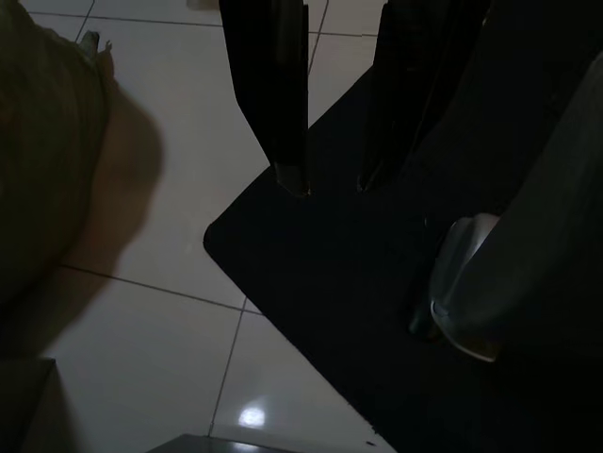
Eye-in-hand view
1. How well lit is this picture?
Dim, with deep shadows
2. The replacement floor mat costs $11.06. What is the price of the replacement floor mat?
$11.06
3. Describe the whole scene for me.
The view looks down at a shiny, pale tiled floor with a dark, flat mat lying across it. Two dark gripper fingers reach in from the top, and a greyish, partly see-through-looking object is at the right. A greenish-brown rounded shape sits along the left edge.
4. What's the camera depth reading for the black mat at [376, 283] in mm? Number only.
564
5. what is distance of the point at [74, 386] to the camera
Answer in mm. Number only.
565
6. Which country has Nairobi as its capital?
Kenya
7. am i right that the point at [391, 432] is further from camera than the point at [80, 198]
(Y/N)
N.
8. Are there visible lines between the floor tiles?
Yes, thin dark lines run between the tiles.
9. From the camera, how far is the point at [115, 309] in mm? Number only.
591
